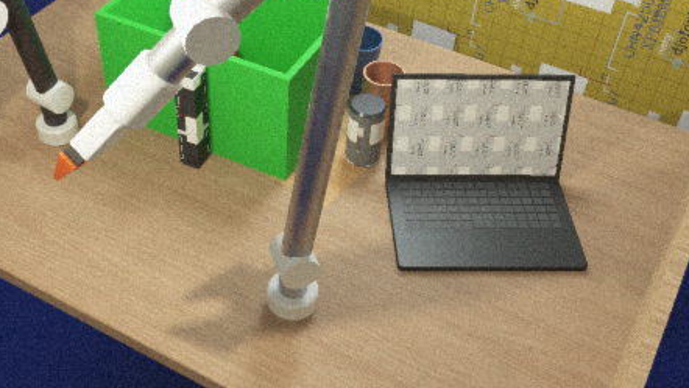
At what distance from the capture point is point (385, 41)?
1.87m

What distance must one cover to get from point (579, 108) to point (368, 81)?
0.45 meters

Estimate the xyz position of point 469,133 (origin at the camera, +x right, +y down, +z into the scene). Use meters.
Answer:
(0.216, -0.105, 1.521)

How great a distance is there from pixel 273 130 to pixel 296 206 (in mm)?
319

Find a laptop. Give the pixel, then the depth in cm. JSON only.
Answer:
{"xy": [480, 173], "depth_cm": 155.4}

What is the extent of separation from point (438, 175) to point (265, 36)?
439 mm

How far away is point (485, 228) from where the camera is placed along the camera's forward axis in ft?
4.83

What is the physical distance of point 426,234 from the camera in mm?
1452

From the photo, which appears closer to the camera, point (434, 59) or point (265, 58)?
point (265, 58)

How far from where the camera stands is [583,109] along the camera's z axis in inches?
68.62

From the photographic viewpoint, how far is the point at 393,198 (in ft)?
4.95

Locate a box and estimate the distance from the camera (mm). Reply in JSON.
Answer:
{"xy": [194, 119], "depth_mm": 1463}

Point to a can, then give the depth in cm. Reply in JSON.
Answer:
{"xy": [365, 130], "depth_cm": 151.1}

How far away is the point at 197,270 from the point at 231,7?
595 mm

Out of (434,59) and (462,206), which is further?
(434,59)

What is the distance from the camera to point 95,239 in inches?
55.35

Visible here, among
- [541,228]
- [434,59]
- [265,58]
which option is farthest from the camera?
[434,59]

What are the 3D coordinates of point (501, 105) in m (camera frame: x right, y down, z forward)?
(0.266, -0.151, 1.505)

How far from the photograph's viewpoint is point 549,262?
142.7 centimetres

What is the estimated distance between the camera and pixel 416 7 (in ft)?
6.74
